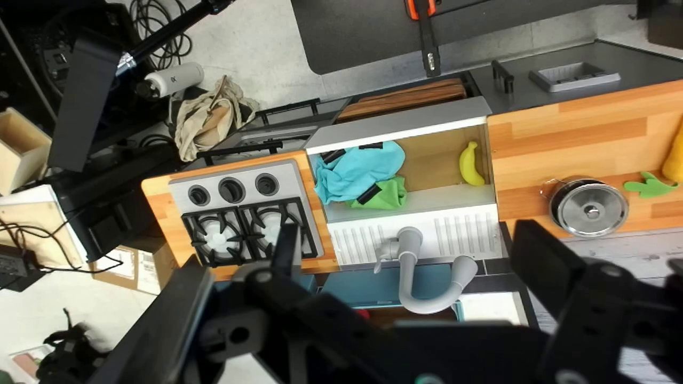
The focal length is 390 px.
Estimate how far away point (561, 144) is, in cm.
63.2
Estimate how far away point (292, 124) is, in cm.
111.9
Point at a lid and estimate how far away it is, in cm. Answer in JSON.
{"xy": [594, 207], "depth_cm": 62.4}
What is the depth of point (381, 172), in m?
0.81
